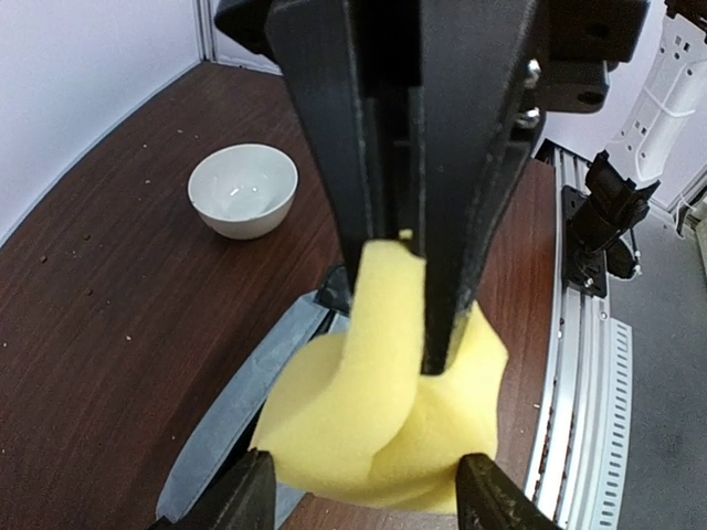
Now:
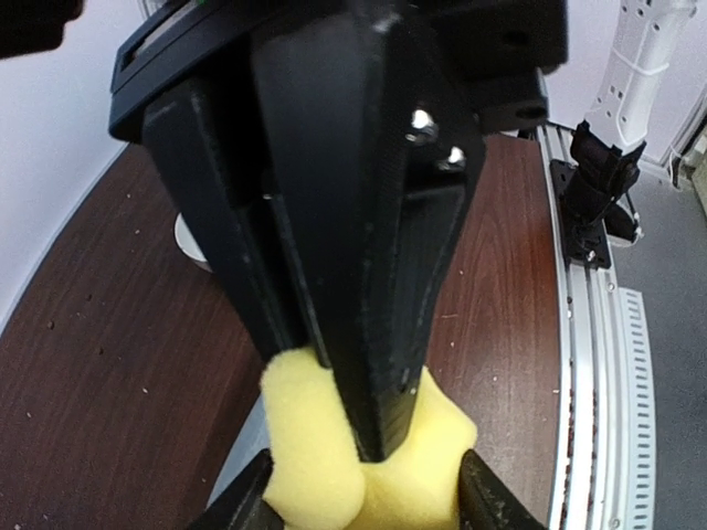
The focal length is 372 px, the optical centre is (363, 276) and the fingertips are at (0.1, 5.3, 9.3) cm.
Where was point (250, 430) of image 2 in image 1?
[234, 388]
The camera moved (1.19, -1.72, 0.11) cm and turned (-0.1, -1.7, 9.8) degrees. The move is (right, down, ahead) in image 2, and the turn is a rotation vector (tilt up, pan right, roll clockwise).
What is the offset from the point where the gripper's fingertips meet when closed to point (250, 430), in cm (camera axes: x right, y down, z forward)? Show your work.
In image 1: (234, 388)
Lens distortion: too large to triangulate
Estimated depth ≈ 22.9 cm
Right of the camera ≈ -7.6 cm
Down from the camera ≈ 10.4 cm
From the fingertips = (right, down, depth) − fingertips = (-7.6, 10.4, 22.9) − (0.1, 5.3, 9.3) = (-7.7, 5.1, 13.6) cm
Would closing now pinch that exact spot? no
